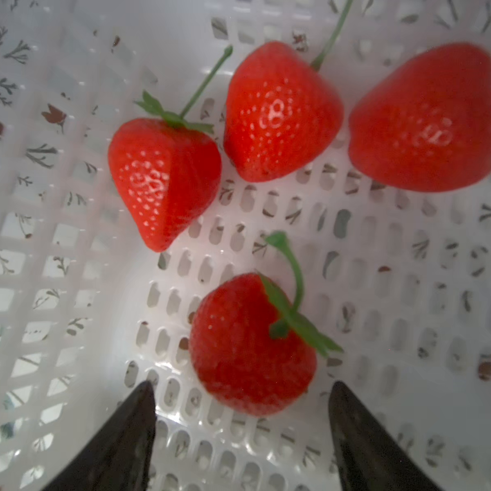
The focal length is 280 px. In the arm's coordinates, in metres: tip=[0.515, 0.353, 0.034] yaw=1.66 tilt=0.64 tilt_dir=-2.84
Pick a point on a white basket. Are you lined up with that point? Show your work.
White basket: at (435, 260)
Spot straight below the gripper: (251, 384)
Error right in the image ≈ 0.068 m
Error up in the image ≈ 0.045 m
Image right, in the arm's axes = (cos(yaw), sin(yaw)) = (cos(1.66), sin(1.66)) = (-0.089, 0.996)
Image up, in the arm's axes = (-sin(yaw), cos(yaw)) = (-0.996, -0.089)
Move = error right * image right + error up * image up = 0.068 * (-0.089, 0.996) + 0.045 * (-0.996, -0.089) = (-0.051, 0.064) m
New position = tip + move = (0.515, 0.353) + (-0.051, 0.064) = (0.464, 0.417) m
Length of the move = sqrt((-0.051)^2 + 0.064^2) = 0.082 m
Lined up (within 0.02 m)? 0.082 >= 0.02, so no
